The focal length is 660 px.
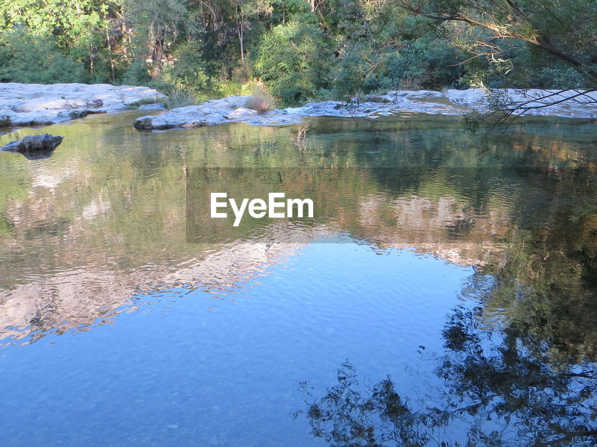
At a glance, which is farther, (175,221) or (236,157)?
(236,157)

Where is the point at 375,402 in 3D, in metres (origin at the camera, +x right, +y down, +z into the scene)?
(0.56, 1.30, 4.80)

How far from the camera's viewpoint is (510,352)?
542 centimetres

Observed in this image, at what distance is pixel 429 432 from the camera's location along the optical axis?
4.41m

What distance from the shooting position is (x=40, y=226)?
359 inches

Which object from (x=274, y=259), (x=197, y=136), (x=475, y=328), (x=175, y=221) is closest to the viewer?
(x=475, y=328)

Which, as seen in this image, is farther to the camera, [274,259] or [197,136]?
[197,136]

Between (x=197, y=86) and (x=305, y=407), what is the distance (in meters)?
24.3

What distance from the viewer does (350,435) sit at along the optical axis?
4415 millimetres

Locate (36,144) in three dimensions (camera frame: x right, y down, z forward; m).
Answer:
(-6.03, -1.83, 15.38)

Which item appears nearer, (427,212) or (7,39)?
(427,212)

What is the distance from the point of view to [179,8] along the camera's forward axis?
26338 millimetres

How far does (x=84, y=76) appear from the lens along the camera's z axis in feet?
97.8

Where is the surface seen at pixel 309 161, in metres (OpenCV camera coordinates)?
(0.24, -1.27, 13.45)

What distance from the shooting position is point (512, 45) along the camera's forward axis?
7.28 m

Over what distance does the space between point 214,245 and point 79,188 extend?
4142 millimetres

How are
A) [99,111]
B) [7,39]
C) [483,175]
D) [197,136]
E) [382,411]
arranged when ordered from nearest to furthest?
[382,411] < [483,175] < [197,136] < [99,111] < [7,39]

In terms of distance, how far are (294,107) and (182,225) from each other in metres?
15.2

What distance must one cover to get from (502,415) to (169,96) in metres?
22.7

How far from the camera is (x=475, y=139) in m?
15.6

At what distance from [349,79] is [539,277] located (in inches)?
128

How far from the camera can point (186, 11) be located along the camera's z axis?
27.0 meters

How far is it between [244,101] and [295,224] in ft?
47.6
